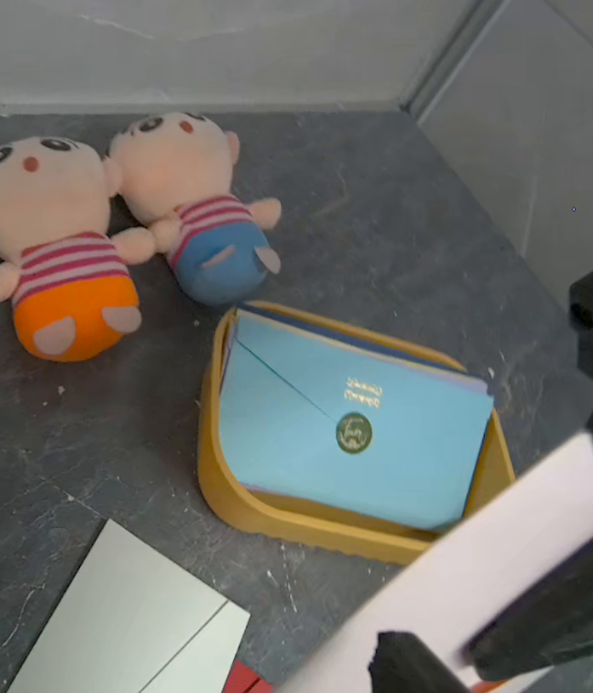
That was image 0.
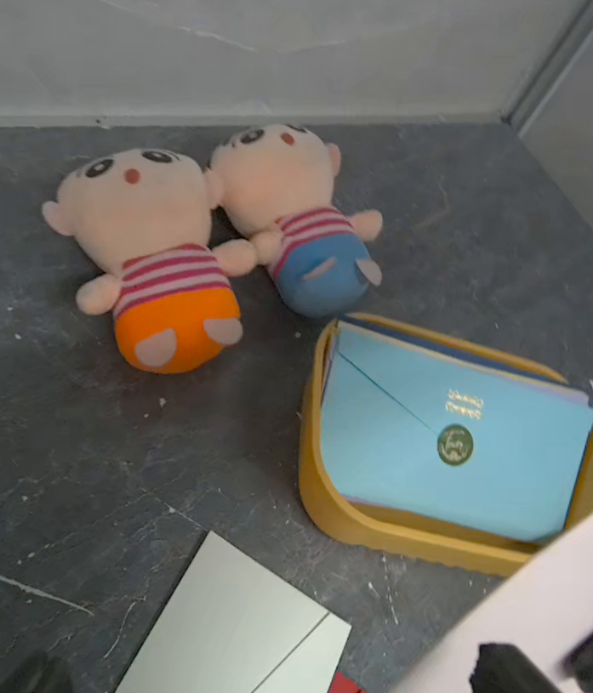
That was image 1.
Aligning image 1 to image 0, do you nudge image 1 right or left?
Left.
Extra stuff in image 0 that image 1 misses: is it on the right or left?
Right.
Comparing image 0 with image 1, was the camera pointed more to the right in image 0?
Yes.
